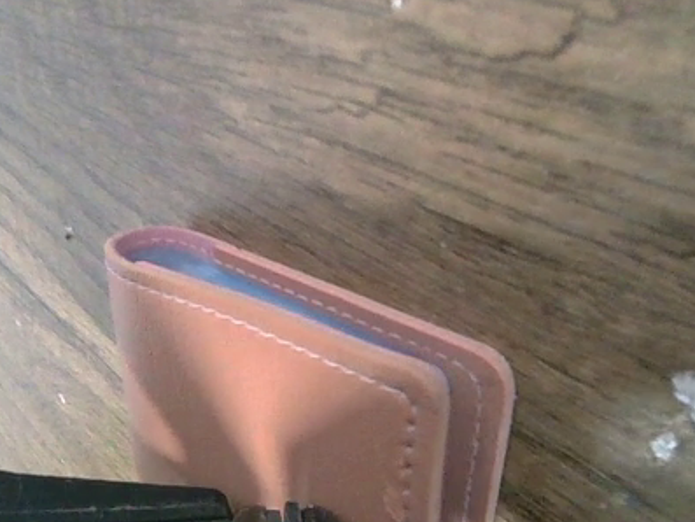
Along the viewing direction, how far away is point (634, 223) in cm? about 7.4 centimetres
Between point (454, 42) and point (76, 491), what's the distance in cm? about 8.0 centimetres
What is the true 3D distance from point (526, 349) to point (55, 377) in cm? about 16.1 centimetres
